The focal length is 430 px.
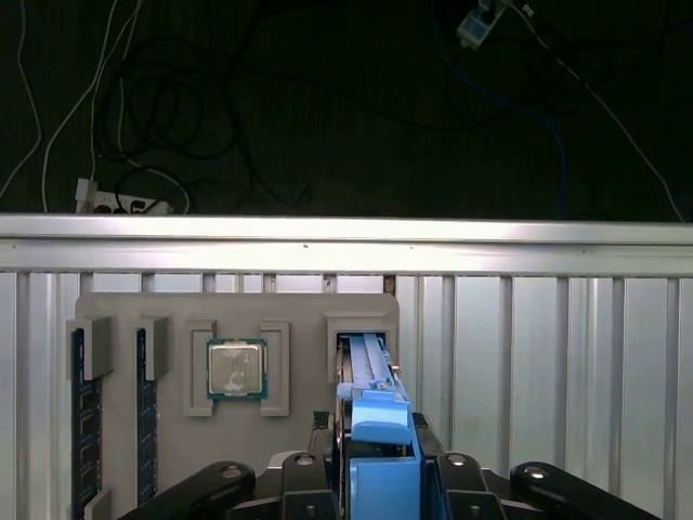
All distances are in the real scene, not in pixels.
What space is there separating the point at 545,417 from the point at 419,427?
20.0 cm

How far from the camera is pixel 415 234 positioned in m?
0.29

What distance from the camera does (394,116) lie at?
1135 millimetres

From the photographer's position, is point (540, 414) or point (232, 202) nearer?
point (540, 414)

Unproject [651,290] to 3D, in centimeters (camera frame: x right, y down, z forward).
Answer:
(21.3, 1.8, 29.6)

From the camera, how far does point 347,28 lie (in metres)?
1.12

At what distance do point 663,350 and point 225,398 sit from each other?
0.30m

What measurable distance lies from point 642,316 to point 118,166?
117.6 cm

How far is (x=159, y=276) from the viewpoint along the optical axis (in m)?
0.28

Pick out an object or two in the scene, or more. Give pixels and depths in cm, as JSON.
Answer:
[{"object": "processor chip", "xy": [236, 368], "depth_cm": 26.1}, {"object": "grey parts holder", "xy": [292, 309], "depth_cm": 27.4}, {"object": "disk", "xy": [379, 417], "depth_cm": 13.1}]

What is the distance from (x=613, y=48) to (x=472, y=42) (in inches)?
15.54

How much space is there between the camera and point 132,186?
110.6 cm

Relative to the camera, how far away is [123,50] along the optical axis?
1.10 metres

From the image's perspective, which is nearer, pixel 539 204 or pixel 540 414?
pixel 540 414

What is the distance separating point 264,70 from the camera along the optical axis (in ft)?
3.65

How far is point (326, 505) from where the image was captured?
0.09 metres

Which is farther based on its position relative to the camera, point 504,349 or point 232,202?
point 232,202

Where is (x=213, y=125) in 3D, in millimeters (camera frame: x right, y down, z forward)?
(-347, -367, 1112)
